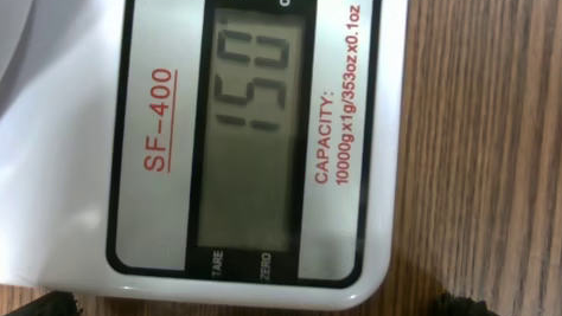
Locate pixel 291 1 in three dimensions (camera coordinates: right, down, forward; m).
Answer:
(0.002, -0.034, 0.086)

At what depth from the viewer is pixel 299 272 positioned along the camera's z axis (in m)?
0.083

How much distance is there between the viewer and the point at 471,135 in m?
0.101

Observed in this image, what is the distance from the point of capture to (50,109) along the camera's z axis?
82mm

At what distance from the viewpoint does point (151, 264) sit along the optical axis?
0.081 m

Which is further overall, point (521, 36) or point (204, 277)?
point (521, 36)

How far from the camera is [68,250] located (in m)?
0.081

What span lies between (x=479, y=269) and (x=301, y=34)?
7.4 cm

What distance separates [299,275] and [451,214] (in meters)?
0.045

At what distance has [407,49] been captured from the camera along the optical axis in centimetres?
10.3

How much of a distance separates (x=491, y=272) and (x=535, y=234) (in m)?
0.015

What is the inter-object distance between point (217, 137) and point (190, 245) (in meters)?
0.024

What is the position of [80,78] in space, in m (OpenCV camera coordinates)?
(-0.044, -0.017, 0.083)

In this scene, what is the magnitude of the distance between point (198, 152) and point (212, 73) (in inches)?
0.68

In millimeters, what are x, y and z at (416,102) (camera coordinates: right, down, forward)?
(35, -14, 102)

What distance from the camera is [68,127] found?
82 mm

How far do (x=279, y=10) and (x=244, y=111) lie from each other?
2.4 cm

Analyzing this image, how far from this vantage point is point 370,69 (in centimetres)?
8.7

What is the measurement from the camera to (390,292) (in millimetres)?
100
